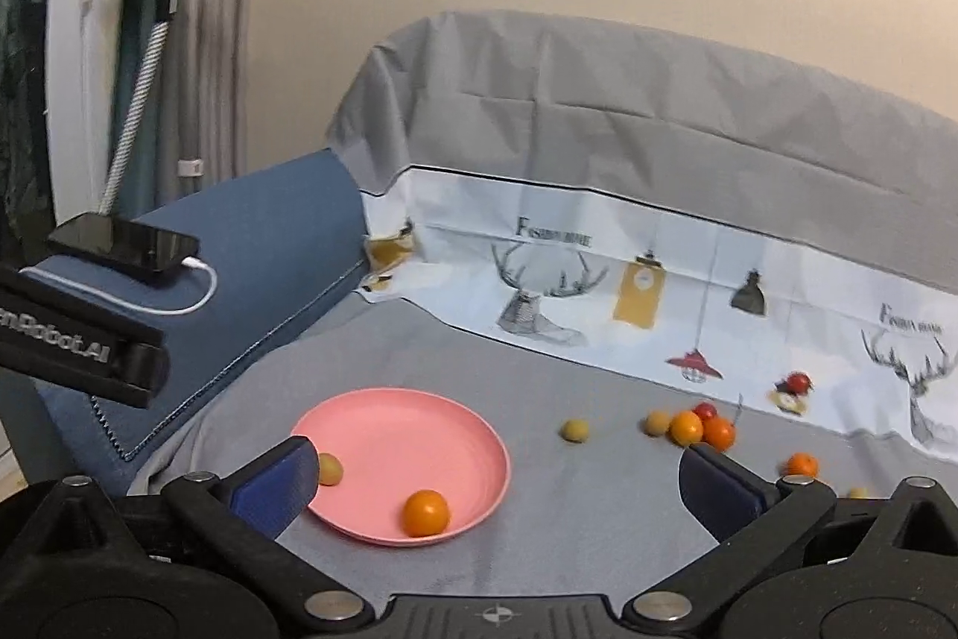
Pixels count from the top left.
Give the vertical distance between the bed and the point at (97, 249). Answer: Approximately 17.6 cm
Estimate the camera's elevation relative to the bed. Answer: Approximately 37.0 cm
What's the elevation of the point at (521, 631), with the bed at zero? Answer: Approximately 31.5 cm
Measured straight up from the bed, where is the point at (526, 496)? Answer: Approximately 0.0 cm
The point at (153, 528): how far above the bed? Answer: Approximately 29.5 cm
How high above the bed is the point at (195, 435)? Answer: Approximately 2.5 cm
